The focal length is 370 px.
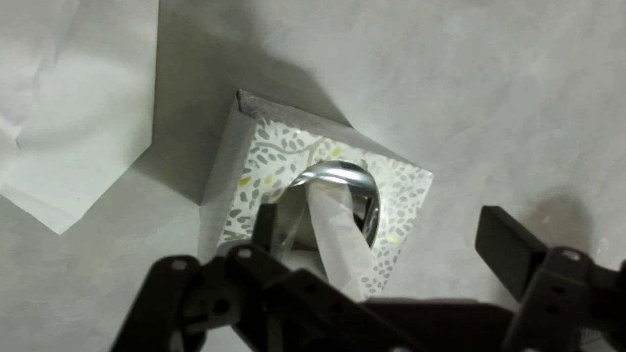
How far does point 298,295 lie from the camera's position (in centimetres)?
8.8

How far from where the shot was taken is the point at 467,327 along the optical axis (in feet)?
0.287

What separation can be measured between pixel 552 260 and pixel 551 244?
0.410 metres

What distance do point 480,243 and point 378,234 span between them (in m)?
0.073

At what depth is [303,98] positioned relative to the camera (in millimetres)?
317

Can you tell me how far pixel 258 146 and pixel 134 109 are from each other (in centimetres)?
14.8

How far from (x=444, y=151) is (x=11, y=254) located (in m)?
0.393

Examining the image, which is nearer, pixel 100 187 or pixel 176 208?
pixel 100 187

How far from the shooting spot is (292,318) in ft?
0.287

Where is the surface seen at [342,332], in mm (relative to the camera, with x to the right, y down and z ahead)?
(6, 32, 76)

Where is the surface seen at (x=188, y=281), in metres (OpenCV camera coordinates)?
(-0.034, 0.028, 0.099)

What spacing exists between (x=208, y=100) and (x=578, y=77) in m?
0.370

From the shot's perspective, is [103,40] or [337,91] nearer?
[103,40]

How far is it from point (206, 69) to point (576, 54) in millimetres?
360

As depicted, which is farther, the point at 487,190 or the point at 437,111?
the point at 487,190

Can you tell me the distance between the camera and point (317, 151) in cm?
19.5

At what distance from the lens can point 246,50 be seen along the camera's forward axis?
0.961 feet

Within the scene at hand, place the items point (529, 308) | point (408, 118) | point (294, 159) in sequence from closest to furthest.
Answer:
point (529, 308) → point (294, 159) → point (408, 118)

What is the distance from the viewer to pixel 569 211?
1.452ft

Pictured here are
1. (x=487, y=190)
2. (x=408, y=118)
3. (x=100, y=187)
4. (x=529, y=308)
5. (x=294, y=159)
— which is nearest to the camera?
(x=529, y=308)

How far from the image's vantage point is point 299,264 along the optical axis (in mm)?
204

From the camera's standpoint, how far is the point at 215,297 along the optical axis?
110 millimetres

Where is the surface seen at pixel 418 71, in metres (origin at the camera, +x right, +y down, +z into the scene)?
(0.095, -0.095, 0.334)
